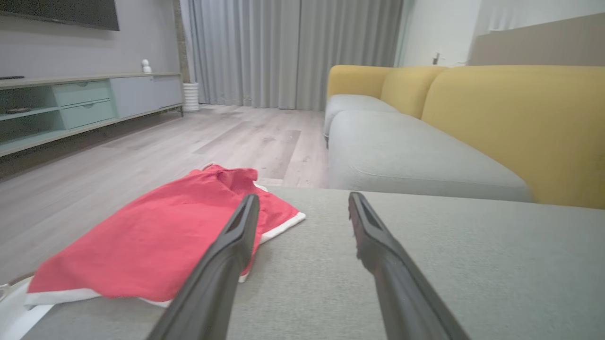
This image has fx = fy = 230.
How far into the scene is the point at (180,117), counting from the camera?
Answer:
9.2 feet.
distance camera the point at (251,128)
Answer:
8.2 feet.
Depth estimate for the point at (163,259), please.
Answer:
0.8 feet.
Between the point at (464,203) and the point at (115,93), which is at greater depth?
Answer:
The point at (115,93).
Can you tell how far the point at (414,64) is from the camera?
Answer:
8.4 feet.
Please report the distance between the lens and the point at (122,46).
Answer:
7.5 feet.
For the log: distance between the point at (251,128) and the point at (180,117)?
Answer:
3.3 feet.
